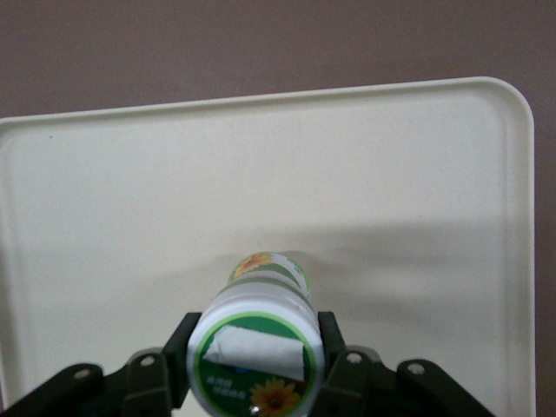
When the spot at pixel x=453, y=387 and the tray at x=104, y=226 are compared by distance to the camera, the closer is the spot at pixel x=453, y=387.
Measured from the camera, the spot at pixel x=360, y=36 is 22.7 cm away.
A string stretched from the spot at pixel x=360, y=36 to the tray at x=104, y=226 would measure 22.8 cm.
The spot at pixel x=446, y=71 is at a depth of 22.6 cm.
